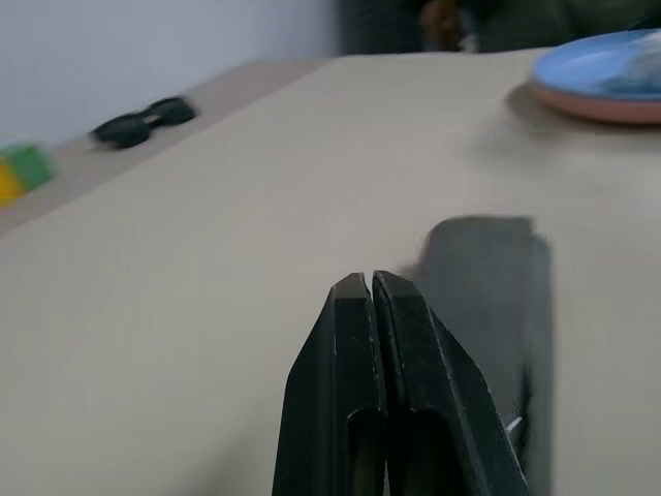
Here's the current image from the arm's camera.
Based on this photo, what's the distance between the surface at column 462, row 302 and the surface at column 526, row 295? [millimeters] Roughly 24mm
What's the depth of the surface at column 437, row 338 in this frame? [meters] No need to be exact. Roughly 0.07m
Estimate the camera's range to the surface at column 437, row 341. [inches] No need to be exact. Roughly 3in
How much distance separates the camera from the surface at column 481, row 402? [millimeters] Roughly 62mm
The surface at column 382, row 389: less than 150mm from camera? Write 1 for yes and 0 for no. 1
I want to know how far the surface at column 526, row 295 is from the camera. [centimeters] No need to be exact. Roughly 16cm
